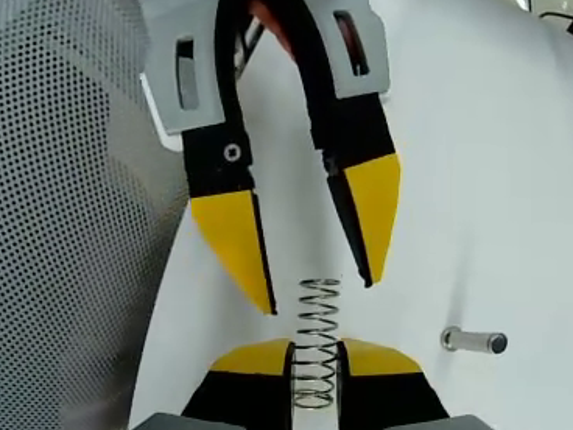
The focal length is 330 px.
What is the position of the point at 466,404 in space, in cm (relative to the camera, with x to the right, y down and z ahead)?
(11.8, 13.0, 17.2)

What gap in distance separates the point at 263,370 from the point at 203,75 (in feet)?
0.299

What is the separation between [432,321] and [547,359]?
0.368ft

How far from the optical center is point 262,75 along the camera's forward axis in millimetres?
256

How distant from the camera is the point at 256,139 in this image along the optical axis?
236mm

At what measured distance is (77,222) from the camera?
176 mm

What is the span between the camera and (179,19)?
0.091 m

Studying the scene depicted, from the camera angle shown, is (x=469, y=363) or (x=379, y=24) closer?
(x=379, y=24)

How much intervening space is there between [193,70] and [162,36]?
0.017 m

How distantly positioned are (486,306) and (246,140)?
7.69 inches

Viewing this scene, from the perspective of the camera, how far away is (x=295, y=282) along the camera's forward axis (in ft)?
0.667

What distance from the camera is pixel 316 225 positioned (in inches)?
8.44

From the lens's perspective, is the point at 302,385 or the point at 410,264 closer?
the point at 302,385

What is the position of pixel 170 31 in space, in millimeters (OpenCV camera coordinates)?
(-39, -59, 92)

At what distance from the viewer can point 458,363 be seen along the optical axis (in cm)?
18.1

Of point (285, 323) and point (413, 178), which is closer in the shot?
point (285, 323)

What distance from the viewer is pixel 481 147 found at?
0.230 m
